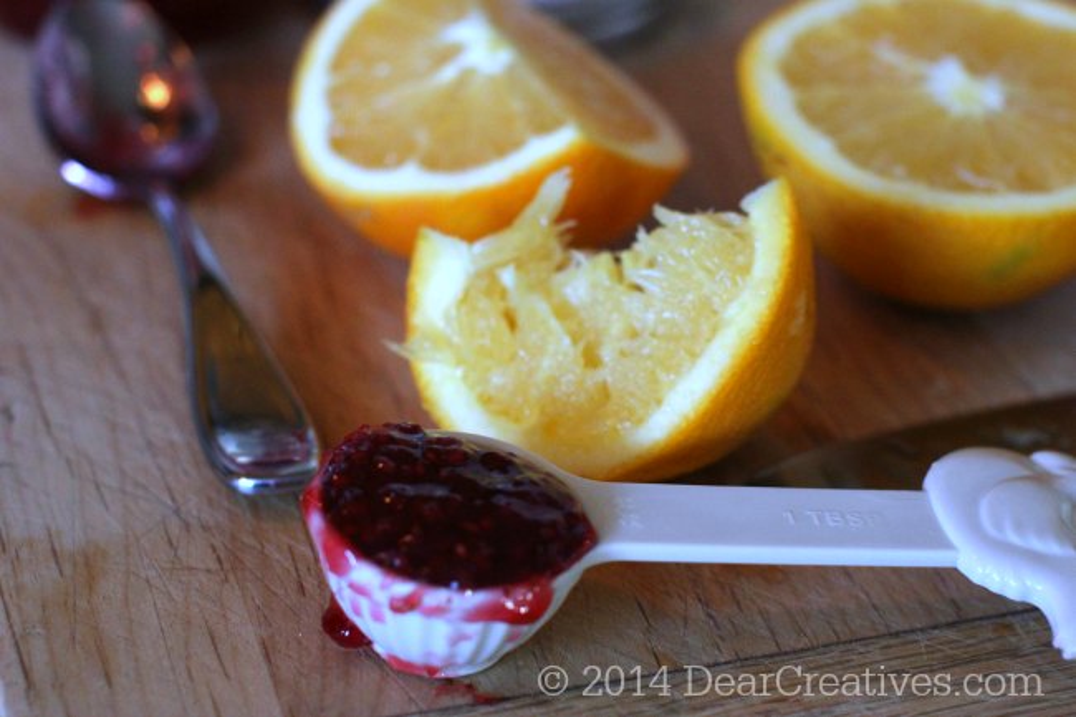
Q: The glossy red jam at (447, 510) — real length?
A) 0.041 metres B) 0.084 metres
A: A) 0.041 metres
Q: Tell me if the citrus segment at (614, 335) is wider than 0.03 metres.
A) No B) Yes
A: B) Yes
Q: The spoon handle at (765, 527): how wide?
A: 0.011 metres
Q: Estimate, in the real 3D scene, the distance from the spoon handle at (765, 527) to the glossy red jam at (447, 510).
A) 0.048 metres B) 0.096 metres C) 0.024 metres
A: A) 0.048 metres
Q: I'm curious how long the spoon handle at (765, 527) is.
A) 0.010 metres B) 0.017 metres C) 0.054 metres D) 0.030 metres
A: C) 0.054 metres
